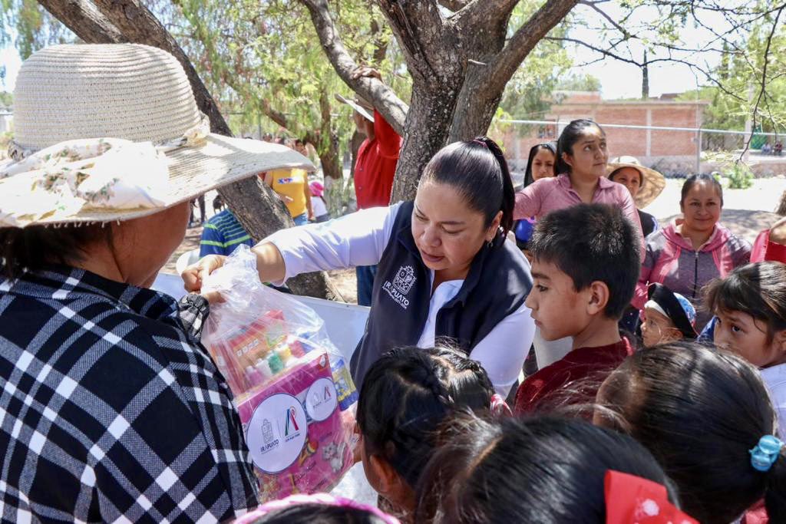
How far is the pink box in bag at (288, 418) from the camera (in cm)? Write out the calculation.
Edge pixels: (295, 365), (327, 492)
Physical size ≈ 33.4 cm
Size in pixels = √((327 − 295)² + (492 − 365)²) = 131 px
Focal length ≈ 670 px
Distance = focal length × physical size ÷ size in pixels = 670 × 33.4 ÷ 131 = 170.8 cm
